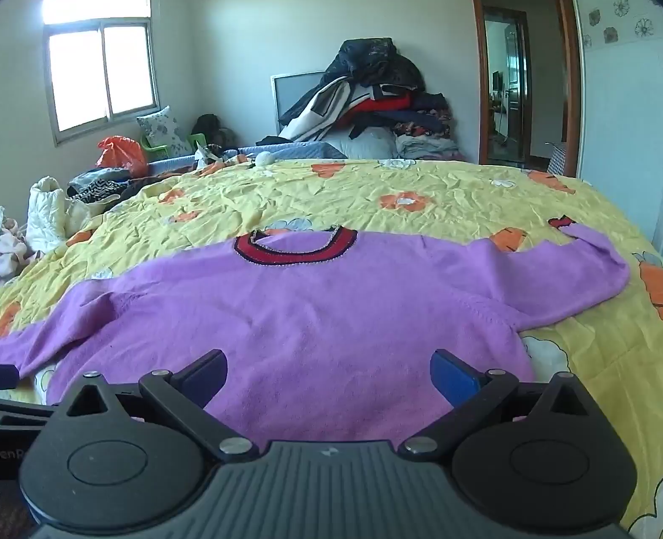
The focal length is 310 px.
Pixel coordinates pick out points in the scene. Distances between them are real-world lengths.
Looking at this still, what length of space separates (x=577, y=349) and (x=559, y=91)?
13.609 ft

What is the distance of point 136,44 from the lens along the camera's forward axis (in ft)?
6.056

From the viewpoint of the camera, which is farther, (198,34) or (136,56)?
(198,34)

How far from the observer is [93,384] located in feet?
0.229

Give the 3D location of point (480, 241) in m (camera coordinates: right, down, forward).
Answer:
(0.176, -0.034, 0.345)

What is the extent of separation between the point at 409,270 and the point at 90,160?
2.522 meters

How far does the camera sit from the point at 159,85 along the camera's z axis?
2.231 metres

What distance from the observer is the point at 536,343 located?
23.3cm

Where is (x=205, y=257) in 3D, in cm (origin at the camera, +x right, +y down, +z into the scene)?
(-17.1, -1.8, 40.7)

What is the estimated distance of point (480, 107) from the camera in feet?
6.731

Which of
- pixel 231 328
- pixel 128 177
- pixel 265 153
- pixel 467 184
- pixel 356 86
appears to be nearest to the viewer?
pixel 231 328

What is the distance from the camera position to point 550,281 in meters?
0.295

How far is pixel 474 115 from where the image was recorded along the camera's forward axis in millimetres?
2097

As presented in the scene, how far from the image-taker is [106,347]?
27.4 centimetres

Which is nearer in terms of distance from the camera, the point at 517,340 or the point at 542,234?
the point at 517,340

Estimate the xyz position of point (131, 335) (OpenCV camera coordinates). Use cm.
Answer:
(-22.1, 7.1, 29.4)

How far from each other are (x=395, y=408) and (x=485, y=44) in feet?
8.754

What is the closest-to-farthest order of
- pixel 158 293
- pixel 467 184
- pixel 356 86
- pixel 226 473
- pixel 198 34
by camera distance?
pixel 226 473 → pixel 158 293 → pixel 467 184 → pixel 356 86 → pixel 198 34

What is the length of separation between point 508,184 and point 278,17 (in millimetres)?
2675

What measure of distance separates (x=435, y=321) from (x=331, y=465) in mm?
241

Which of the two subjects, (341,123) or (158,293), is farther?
(341,123)

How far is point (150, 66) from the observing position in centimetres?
205.7

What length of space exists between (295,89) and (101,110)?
167.1cm
